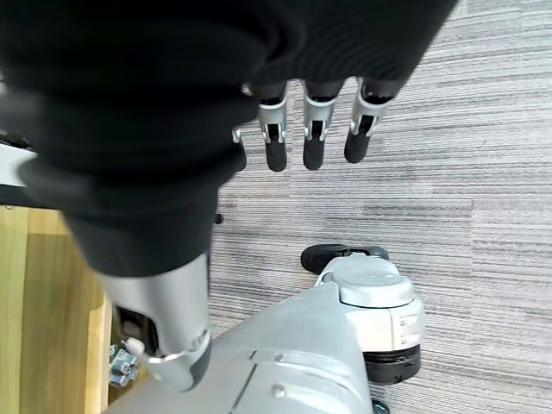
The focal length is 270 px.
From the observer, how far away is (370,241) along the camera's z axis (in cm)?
56.2

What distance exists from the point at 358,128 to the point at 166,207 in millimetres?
140

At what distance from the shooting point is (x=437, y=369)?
1.672ft

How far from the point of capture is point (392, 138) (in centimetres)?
55.9

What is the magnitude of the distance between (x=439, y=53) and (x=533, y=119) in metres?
0.209

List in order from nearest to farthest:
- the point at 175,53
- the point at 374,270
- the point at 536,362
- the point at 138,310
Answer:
the point at 175,53, the point at 138,310, the point at 374,270, the point at 536,362

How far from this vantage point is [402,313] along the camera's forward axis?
0.788ft

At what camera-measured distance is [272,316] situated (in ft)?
0.528

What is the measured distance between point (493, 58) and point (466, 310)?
1.551 ft

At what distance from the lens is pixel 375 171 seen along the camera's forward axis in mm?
566

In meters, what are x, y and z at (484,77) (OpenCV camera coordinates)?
(0.413, -0.268, 0.508)

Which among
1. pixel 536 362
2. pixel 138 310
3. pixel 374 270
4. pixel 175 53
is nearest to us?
pixel 175 53

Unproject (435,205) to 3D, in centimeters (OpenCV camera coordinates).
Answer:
(33.0, -2.7, 52.6)

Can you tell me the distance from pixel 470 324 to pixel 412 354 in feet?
1.140

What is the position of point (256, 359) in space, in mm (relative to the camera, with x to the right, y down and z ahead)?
(-3, 59, 116)

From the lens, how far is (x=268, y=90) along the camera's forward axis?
10.9 cm

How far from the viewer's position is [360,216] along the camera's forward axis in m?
0.571

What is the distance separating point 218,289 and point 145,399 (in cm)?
59.8

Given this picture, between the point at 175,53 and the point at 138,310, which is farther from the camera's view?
the point at 138,310

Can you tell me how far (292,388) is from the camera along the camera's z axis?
100mm

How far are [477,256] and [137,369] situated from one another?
2.289 feet

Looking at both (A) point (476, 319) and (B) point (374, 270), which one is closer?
(B) point (374, 270)
